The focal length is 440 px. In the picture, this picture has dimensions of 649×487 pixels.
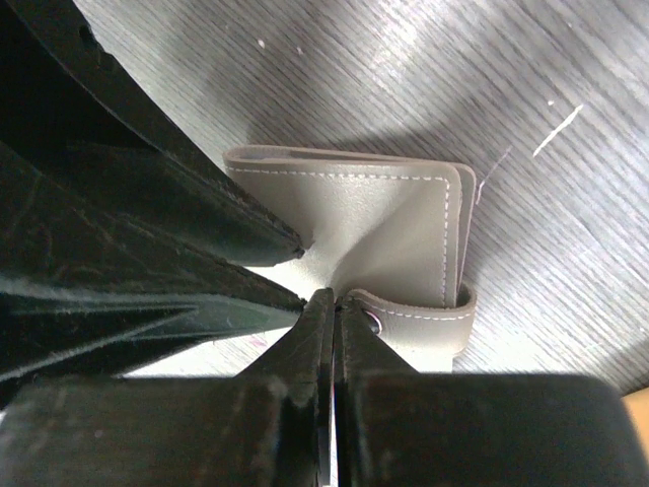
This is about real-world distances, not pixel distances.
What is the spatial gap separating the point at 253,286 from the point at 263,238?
2.2cm

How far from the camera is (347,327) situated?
10.8 cm

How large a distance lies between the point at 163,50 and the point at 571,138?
0.123 meters

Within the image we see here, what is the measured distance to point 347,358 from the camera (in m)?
0.088

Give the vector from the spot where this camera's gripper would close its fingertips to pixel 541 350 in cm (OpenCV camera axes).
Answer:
(7.5, 1.9, 0.6)

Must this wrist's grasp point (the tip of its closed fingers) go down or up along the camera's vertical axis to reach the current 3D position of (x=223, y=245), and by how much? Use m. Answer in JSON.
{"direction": "up", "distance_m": 0.019}

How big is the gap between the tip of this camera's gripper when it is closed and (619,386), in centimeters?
10.8

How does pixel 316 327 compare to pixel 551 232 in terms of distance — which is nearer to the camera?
pixel 316 327

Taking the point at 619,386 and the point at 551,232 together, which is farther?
the point at 619,386

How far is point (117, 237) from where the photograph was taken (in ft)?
0.257

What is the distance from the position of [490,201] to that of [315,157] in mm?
55

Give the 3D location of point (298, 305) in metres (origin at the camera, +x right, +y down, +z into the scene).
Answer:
(-0.007, 0.018, 0.129)

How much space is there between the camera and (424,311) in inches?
5.46

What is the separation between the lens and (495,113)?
0.380ft

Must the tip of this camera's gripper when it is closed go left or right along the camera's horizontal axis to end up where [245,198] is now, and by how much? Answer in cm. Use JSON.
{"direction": "left", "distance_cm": 2.5}

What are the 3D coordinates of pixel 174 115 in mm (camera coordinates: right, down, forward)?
(-51, -44, 151)

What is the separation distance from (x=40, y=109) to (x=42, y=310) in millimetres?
42

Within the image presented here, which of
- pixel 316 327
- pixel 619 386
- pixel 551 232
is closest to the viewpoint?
pixel 316 327

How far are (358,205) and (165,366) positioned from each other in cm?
17.6

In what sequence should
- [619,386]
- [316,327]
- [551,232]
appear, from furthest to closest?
[619,386]
[551,232]
[316,327]

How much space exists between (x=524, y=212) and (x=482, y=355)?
0.065m

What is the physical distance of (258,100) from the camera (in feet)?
0.452

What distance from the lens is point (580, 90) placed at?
10.6 cm

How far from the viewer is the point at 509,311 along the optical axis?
150 millimetres

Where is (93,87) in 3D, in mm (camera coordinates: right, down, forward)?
(-44, -29, 85)

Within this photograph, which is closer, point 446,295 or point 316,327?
point 316,327

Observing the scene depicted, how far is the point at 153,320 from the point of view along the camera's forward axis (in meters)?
0.103
